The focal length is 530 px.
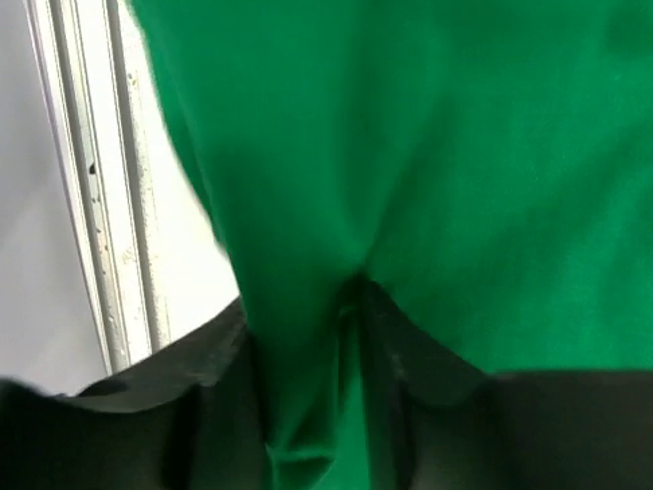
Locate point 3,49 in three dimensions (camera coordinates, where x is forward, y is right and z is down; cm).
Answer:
(16.9, -10.5, -6.4)

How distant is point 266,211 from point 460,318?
68 millimetres

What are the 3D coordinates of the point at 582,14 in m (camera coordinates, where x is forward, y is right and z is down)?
(0.125, 0.063, -0.057)

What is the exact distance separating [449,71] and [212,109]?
5.8 centimetres

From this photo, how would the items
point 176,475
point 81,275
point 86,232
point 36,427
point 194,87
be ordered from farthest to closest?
point 81,275 → point 86,232 → point 194,87 → point 176,475 → point 36,427

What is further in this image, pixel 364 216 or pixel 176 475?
pixel 364 216

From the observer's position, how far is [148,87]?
16.1 cm

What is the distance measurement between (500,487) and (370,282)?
0.102 m

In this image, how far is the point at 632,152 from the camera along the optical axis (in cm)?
14.2

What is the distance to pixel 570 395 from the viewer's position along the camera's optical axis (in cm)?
3.3

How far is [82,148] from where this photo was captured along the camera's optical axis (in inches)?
6.90

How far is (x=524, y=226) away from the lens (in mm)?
146

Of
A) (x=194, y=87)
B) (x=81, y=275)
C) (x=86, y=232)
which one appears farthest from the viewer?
(x=81, y=275)

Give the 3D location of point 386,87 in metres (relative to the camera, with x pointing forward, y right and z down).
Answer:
(0.127, 0.015, -0.038)

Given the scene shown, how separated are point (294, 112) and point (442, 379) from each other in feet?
0.227

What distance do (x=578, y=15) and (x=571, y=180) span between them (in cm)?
4.3

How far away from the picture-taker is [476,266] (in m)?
0.149

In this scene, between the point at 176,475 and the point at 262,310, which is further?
the point at 262,310

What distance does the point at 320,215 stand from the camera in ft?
0.412

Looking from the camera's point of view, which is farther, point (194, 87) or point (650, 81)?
point (650, 81)

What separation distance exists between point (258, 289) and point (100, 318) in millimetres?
112

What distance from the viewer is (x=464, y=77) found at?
5.07 inches

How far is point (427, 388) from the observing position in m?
0.073
